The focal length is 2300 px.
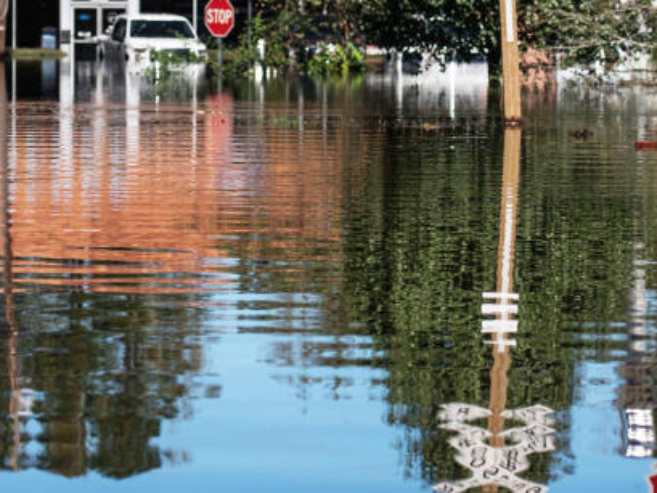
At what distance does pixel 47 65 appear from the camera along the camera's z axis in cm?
6378

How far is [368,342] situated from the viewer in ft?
33.8

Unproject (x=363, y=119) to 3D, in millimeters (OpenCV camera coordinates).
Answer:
(482, -1732, 31421)

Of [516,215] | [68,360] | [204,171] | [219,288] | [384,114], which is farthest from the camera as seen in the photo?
[384,114]

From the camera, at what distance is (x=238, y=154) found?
23337 mm

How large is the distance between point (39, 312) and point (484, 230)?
4978mm

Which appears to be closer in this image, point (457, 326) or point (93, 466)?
point (93, 466)

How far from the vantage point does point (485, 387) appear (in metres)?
8.98

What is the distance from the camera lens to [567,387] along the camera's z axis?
29.5ft

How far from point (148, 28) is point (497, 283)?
5451 cm

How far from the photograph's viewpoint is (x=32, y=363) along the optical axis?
949 cm

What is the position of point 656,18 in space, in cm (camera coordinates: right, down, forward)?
(510, -354, 3568)

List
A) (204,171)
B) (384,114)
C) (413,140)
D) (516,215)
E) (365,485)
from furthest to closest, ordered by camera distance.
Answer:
1. (384,114)
2. (413,140)
3. (204,171)
4. (516,215)
5. (365,485)

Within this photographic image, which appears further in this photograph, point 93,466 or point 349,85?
point 349,85

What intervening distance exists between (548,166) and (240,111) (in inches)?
501

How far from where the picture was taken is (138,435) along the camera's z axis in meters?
8.02

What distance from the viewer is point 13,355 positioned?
9.70m

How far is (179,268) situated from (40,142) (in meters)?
12.5

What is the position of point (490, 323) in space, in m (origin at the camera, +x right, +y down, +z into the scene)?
(0.76, 0.36, 10.85)

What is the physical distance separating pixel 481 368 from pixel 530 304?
7.01ft

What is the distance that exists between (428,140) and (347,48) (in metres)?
30.1

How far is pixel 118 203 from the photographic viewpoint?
17284mm

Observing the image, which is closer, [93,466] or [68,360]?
[93,466]
